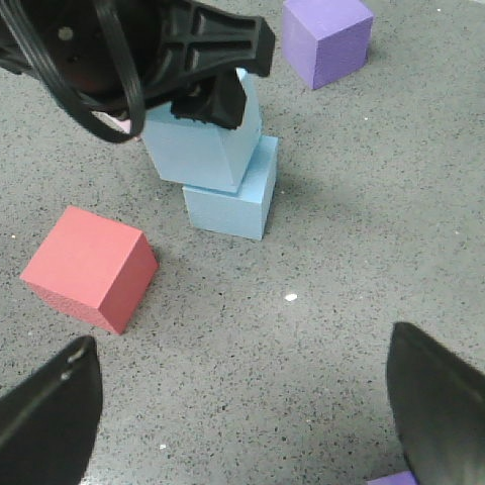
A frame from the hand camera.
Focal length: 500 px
Measured at the fingertips, my distance to the red cube at (93, 268) is 24 cm.
Lining up the fingers on the purple cube at (326, 32) means moving them 7 cm right and 8 cm up.
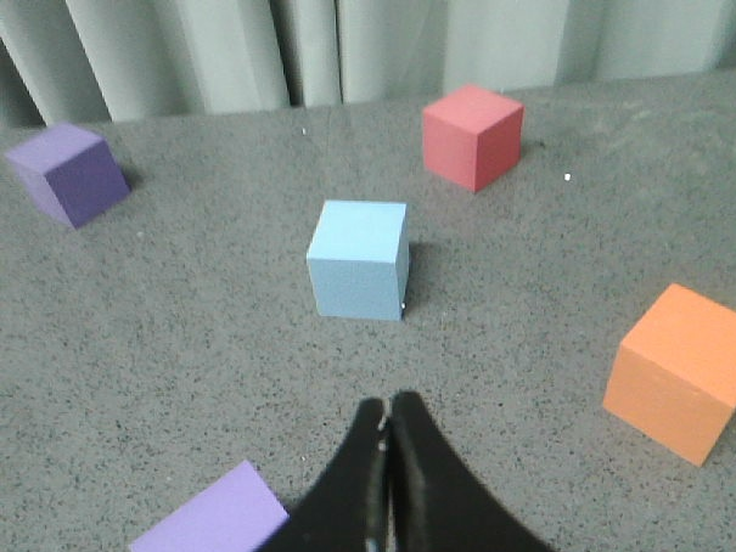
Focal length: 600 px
Measured at the fingertips, my distance to the orange cube at (687, 364) is 24 cm.
Lining up the fingers on the red cube at (471, 128) means moving them 6 cm right and 1 cm up.
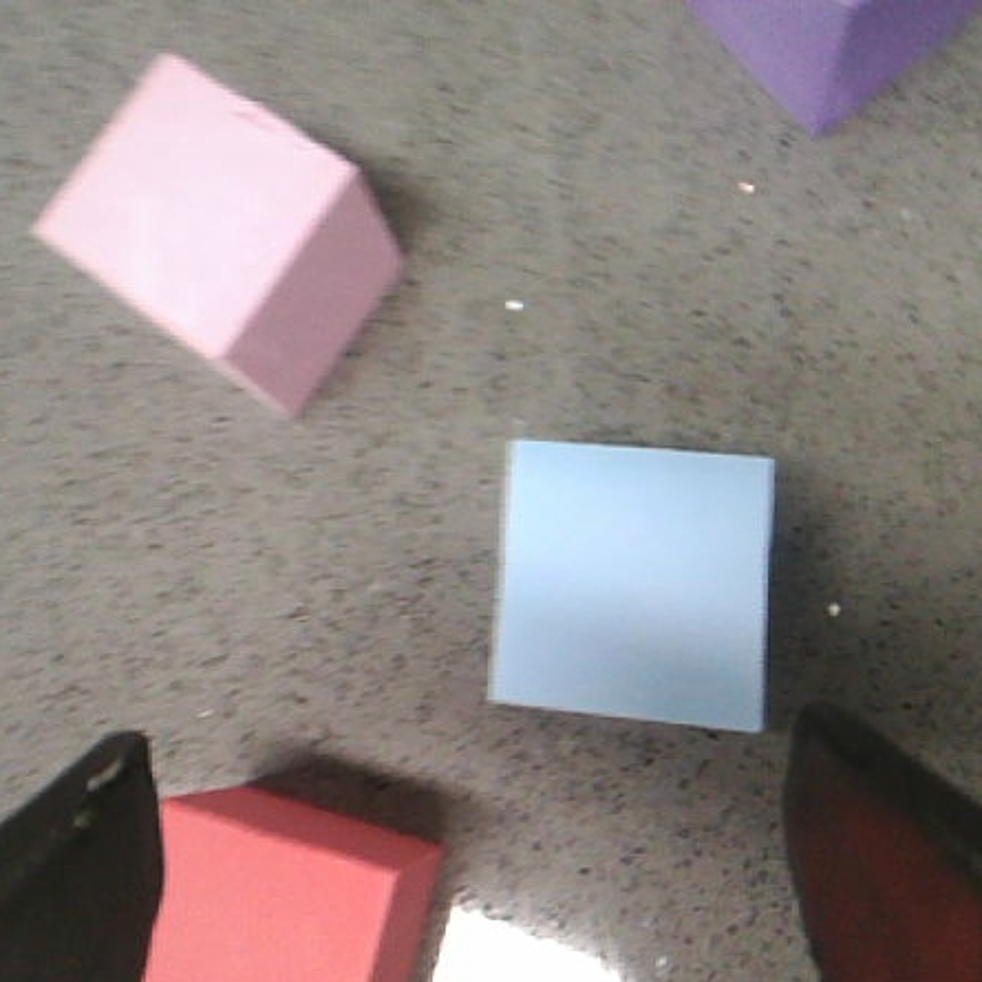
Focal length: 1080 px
Measured at the fingertips, my distance to the purple cube is 24 cm.
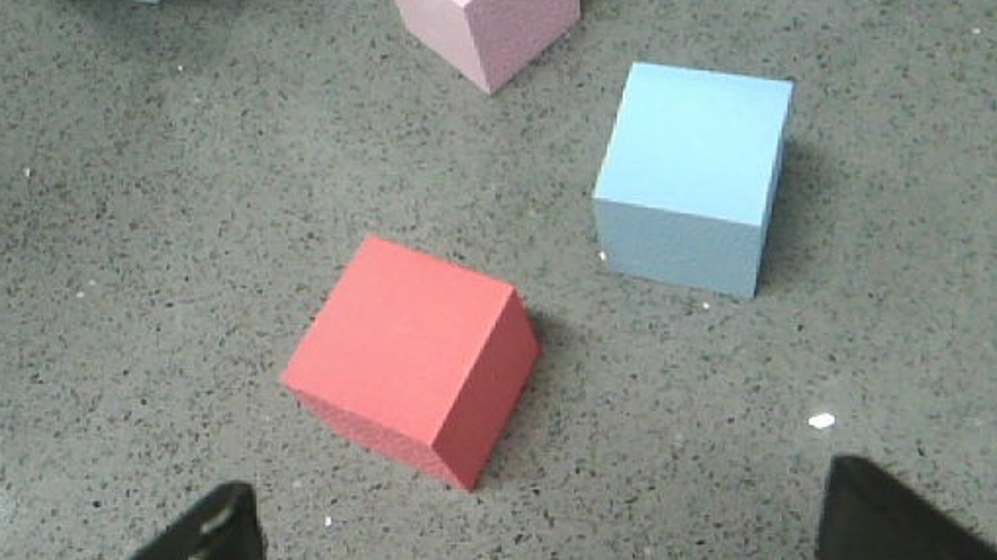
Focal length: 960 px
Measured at the fingertips, my distance to the red cube at (418, 351) is 21 cm.
